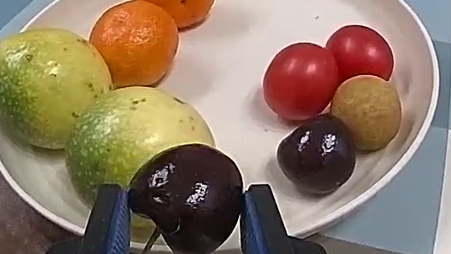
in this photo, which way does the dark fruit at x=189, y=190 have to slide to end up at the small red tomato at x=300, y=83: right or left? Right.
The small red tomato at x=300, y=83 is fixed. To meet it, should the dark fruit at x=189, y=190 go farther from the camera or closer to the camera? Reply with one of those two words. Farther.
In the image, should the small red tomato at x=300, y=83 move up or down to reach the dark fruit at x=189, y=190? Down.
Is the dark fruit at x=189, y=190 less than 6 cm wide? Yes.
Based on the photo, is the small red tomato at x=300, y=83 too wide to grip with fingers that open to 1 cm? Yes.
